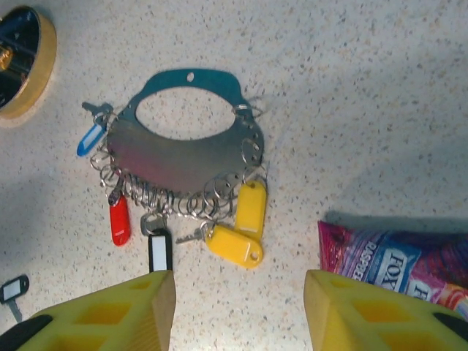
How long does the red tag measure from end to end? 4.1 centimetres.
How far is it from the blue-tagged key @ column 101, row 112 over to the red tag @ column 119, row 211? 11.6 centimetres.
